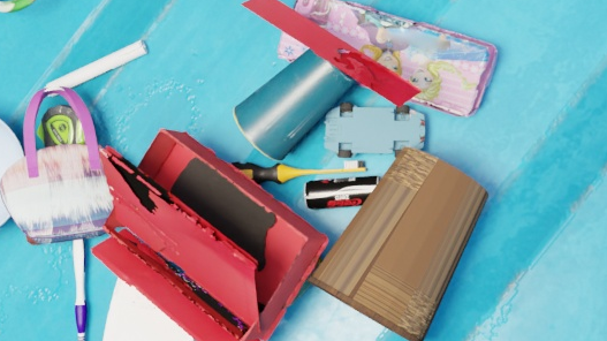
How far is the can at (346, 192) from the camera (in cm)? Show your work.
Opposite edges: (304, 191), (377, 184)
True size parallel to the image plane ~ 7.8 cm
Size in pixels = sqrt((377 - 304)**2 + (191 - 184)**2) = 73 px
Focal length ~ 1060 px
Depth = focal length * true size / size in pixels = 1060 * 7.8 / 73 = 113.3 cm
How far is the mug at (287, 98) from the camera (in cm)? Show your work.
Opposite edges: (249, 142), (331, 63)
True size parallel to the image plane ~ 12.1 cm
Size in pixels = sqrt((331 - 249)**2 + (142 - 63)**2) = 114 px
Depth = focal length * true size / size in pixels = 1060 * 12.1 / 114 = 112.5 cm
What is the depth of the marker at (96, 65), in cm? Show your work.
Opposite edges: (47, 90), (146, 45)
True size parallel to the image plane ~ 12.7 cm
Size in pixels = sqrt((146 - 47)**2 + (90 - 45)**2) = 109 px
Depth = focal length * true size / size in pixels = 1060 * 12.7 / 109 = 123.5 cm
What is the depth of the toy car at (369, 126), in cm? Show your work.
Opposite edges: (324, 129), (426, 133)
True size parallel to the image plane ~ 11.0 cm
Size in pixels = sqrt((426 - 324)**2 + (133 - 129)**2) = 102 px
Depth = focal length * true size / size in pixels = 1060 * 11.0 / 102 = 114.3 cm
